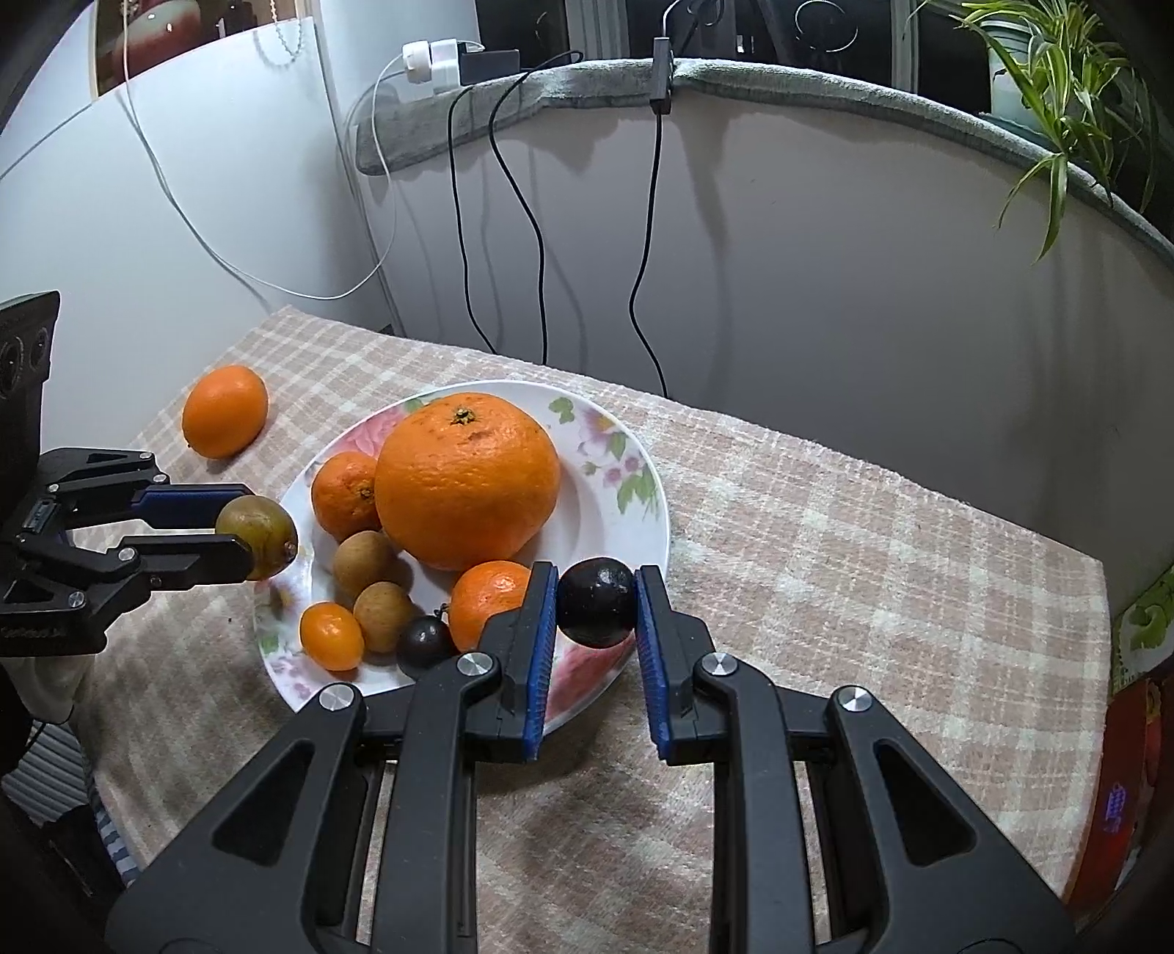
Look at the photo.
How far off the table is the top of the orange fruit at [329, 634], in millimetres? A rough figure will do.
39
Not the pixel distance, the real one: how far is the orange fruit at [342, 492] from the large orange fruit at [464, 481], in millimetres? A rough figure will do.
65
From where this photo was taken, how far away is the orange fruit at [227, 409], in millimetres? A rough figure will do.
244
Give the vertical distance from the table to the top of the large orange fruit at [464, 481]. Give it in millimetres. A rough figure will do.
64
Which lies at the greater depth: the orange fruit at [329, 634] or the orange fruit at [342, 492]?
orange fruit at [342, 492]
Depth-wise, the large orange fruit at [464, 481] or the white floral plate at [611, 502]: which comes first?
large orange fruit
